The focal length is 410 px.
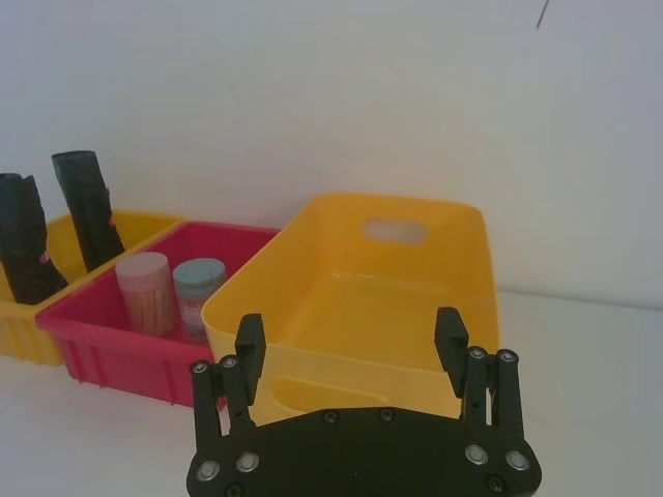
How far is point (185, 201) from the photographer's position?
1.998ft

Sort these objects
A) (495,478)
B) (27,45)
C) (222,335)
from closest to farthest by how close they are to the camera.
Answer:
(495,478) < (222,335) < (27,45)

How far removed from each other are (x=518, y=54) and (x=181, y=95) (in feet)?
1.332

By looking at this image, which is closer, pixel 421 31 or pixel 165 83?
pixel 421 31

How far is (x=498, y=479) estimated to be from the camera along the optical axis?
0.324ft

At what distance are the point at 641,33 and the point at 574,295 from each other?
29.4cm

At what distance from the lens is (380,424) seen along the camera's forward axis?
4.44 inches

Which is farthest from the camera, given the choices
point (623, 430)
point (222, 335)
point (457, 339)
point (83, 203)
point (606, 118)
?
point (83, 203)

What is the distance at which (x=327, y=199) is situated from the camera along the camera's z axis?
50.8 cm

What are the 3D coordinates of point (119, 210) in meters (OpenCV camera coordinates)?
(-0.307, -0.054, 0.582)

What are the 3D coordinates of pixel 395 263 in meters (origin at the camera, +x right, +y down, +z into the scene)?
(0.079, 0.020, 0.521)

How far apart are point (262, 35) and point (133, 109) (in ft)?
0.748

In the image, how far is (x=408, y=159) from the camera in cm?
49.4

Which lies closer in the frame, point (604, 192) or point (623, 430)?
point (623, 430)

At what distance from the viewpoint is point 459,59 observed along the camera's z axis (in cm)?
42.1

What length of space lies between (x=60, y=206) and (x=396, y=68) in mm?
603

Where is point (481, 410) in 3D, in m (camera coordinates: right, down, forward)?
(0.048, 0.053, 0.132)

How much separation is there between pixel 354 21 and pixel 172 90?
0.259 metres

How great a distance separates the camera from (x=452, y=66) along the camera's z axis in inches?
16.81

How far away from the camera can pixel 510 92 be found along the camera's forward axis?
42.5 centimetres

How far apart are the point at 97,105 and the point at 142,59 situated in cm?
11.2

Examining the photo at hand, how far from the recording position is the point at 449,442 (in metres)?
0.106

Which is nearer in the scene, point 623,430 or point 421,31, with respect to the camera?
point 623,430
